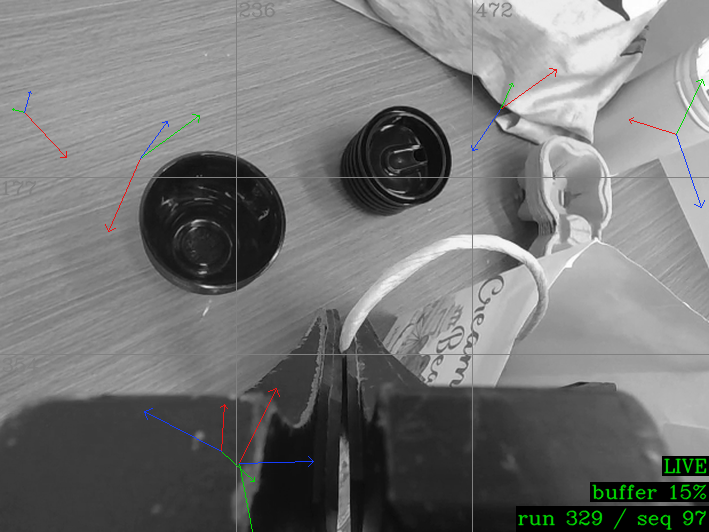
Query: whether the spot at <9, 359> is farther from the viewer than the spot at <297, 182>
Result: no
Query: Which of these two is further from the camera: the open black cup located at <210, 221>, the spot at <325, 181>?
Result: spot at <325, 181>
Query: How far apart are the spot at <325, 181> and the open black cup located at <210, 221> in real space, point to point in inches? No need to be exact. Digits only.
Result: 5
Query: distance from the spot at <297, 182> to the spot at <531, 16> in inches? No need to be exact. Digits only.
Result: 11
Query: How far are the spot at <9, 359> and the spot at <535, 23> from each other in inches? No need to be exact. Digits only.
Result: 22
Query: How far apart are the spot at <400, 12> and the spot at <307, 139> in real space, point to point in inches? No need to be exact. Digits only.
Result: 7
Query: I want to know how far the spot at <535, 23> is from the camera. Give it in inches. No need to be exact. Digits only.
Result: 17
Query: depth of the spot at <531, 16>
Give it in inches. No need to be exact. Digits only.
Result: 17
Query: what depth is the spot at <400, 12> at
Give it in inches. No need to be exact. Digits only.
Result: 19
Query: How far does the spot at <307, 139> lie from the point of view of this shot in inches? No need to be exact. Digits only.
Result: 18
